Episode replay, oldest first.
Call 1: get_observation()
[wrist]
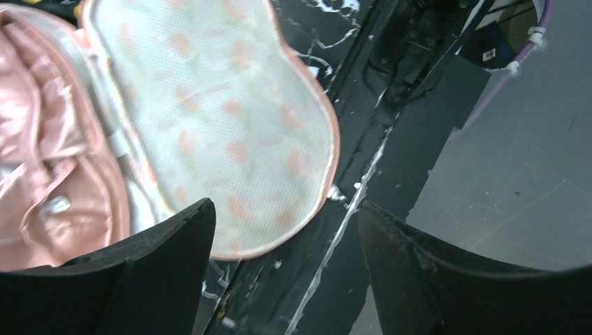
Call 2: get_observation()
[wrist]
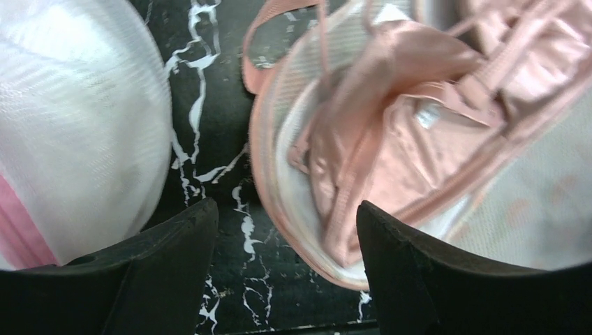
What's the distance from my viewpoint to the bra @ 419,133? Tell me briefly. 20.4 cm or so.
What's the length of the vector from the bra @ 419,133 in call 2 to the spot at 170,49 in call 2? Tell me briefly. 17.1 cm or so.
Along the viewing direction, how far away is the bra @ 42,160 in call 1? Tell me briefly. Looks like 26.2 cm.
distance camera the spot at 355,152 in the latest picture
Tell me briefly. Its depth is about 18.4 cm.
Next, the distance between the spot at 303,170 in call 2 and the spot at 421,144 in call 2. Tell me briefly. approx 8.7 cm
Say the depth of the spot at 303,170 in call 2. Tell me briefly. 18.4 cm.
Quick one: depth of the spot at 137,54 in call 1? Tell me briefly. It's about 29.4 cm away.
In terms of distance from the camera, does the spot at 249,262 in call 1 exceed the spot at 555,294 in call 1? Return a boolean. true
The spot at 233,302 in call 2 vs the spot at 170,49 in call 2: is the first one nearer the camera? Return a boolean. false
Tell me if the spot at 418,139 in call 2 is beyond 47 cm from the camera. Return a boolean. false
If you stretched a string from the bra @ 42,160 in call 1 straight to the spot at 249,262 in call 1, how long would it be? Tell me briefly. About 20.9 cm, straight-line.
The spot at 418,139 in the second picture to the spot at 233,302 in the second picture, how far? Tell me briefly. Roughly 18.1 cm in a straight line.
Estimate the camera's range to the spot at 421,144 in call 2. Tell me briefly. The depth is 20.6 cm.
